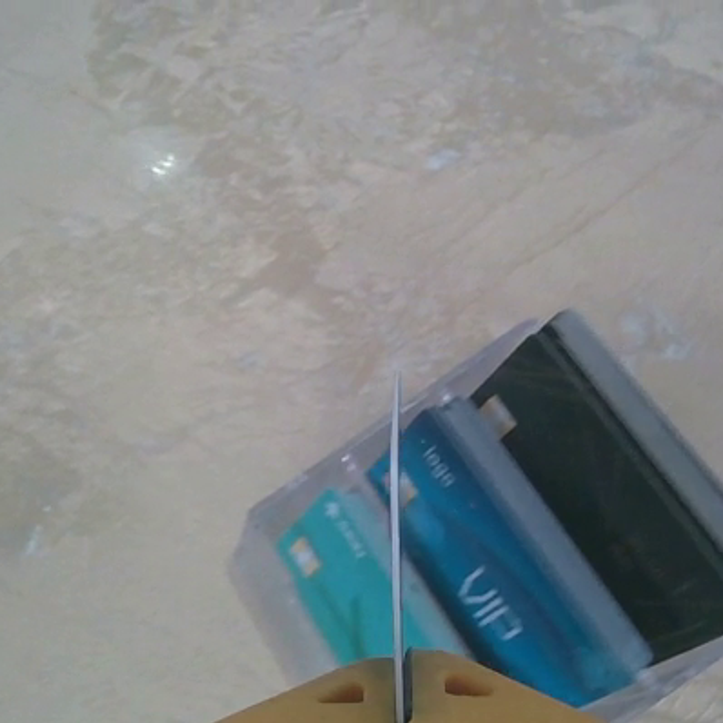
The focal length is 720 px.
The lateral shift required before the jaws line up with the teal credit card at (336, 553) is 2.1 centimetres to the left.
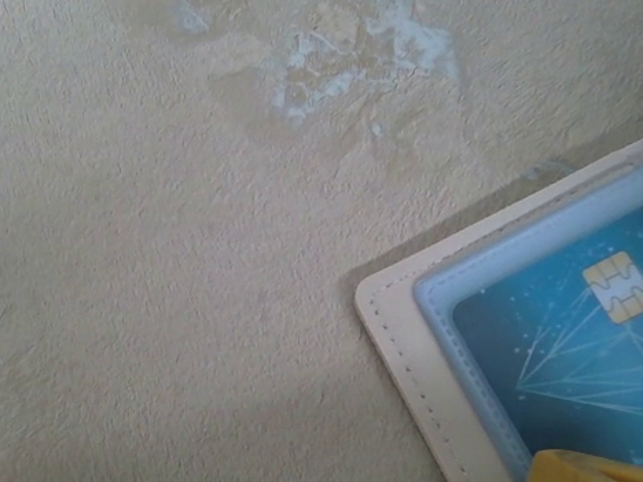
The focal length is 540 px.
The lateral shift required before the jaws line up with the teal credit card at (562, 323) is 5.6 centimetres to the right.
